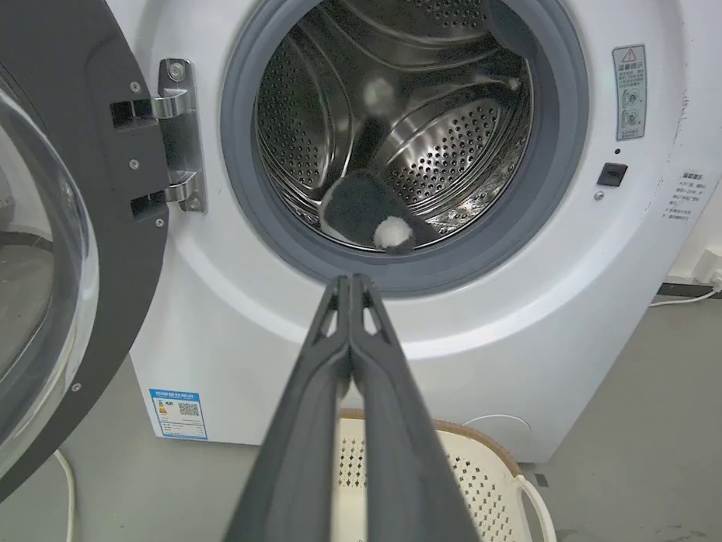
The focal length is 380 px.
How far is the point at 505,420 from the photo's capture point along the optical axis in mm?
539

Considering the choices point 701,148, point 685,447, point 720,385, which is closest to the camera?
point 701,148

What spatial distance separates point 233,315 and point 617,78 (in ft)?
1.458

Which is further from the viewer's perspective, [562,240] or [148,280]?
[562,240]

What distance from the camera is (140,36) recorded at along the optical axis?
28.8 cm

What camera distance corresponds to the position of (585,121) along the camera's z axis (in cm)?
34.3

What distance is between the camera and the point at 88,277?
223mm

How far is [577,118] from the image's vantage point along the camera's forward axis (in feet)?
1.113

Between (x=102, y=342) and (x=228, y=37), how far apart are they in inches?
11.02

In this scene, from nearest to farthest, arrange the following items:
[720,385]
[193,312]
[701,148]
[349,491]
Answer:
[701,148], [193,312], [349,491], [720,385]

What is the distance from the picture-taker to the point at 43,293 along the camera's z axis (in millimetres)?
264

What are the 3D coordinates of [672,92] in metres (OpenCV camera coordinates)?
(0.268, -0.154, 0.321)

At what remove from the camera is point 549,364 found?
48.0cm

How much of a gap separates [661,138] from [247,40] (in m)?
0.378

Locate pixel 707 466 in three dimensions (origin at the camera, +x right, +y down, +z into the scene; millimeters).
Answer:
(593, 336, 654)

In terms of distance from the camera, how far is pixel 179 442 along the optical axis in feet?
1.932

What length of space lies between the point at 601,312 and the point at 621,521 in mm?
365

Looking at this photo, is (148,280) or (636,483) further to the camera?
(636,483)

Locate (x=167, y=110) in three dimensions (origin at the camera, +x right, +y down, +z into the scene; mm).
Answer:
(-162, -134, 306)

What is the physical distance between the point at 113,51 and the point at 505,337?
459 mm

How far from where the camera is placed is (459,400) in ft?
1.688

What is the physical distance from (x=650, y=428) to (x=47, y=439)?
2.961 feet

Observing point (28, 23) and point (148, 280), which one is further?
point (148, 280)
